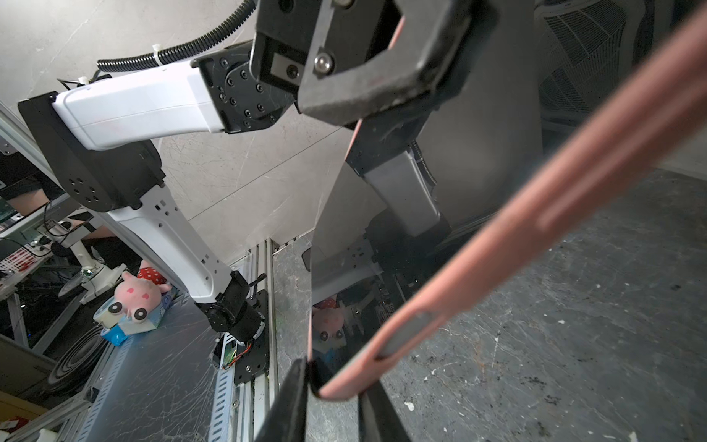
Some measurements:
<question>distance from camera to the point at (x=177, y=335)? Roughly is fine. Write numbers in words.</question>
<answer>sixty-two centimetres</answer>
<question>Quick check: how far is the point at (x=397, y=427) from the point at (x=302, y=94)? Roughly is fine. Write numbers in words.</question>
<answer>eleven centimetres</answer>
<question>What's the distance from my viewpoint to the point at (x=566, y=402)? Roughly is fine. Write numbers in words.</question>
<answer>twenty-nine centimetres</answer>
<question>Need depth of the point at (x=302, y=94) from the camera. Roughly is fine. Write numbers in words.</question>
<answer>eleven centimetres</answer>
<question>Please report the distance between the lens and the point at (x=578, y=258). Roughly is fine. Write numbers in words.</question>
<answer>forty centimetres</answer>
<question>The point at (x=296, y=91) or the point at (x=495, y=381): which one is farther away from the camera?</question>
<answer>the point at (x=495, y=381)</answer>
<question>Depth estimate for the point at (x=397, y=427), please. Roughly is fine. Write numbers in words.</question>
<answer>six centimetres</answer>
